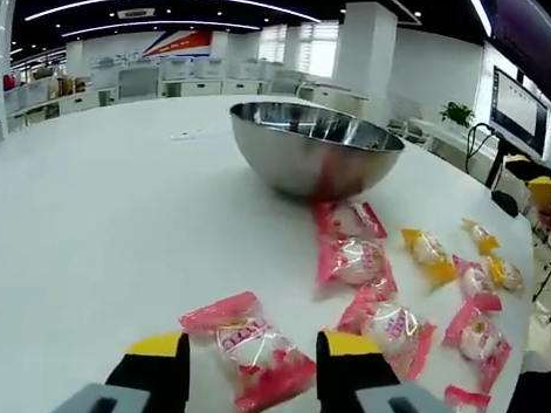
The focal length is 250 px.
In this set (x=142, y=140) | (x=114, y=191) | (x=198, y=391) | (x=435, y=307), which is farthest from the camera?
(x=142, y=140)

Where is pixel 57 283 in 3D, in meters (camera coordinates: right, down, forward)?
(-0.165, 0.058, 0.126)

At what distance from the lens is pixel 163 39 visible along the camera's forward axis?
5500 millimetres

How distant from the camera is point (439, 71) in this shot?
132.46 inches

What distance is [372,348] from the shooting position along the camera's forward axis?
0.262 ft

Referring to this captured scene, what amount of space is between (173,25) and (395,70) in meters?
5.873

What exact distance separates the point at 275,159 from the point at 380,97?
4.476m

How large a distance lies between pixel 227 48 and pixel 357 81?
4525mm

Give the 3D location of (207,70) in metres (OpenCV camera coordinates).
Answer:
(-0.630, -1.330, 2.080)

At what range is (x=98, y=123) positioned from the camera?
1.703ft

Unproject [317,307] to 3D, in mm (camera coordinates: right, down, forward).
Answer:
(30, 69, 159)

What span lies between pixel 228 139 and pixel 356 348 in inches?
16.57

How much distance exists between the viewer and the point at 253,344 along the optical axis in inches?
4.45

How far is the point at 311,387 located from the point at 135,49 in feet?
28.558

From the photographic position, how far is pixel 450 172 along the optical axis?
0.535m

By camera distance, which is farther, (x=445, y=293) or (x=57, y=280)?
(x=445, y=293)

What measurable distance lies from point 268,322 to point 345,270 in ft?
0.222

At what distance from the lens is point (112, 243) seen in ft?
0.579

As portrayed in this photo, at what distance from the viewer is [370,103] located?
12.256 feet

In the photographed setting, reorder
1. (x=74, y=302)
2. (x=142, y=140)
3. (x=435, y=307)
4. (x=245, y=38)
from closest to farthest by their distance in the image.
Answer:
(x=74, y=302)
(x=435, y=307)
(x=142, y=140)
(x=245, y=38)

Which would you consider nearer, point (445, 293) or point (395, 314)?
point (395, 314)

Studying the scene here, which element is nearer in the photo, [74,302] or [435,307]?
[74,302]

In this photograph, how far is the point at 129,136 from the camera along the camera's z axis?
1.384ft
